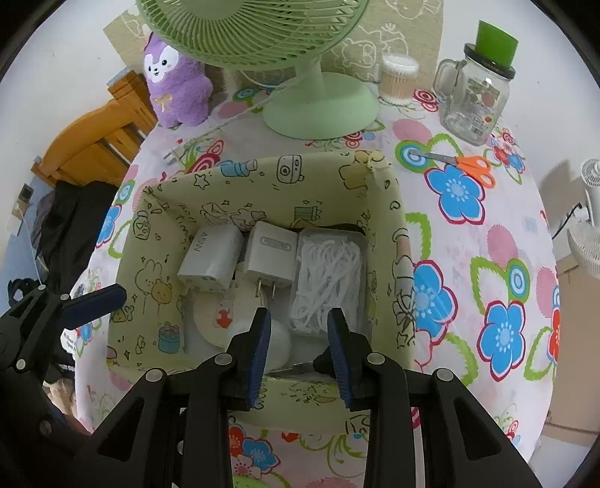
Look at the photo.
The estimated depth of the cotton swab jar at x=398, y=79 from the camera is 23 centimeters.
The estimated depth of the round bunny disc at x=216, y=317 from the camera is 19 centimeters.
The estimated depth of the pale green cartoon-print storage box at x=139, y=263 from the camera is 15 centimeters.
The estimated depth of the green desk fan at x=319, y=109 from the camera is 26 centimeters.
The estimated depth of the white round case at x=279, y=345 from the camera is 16 centimeters.
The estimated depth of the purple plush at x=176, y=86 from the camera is 26 centimeters.
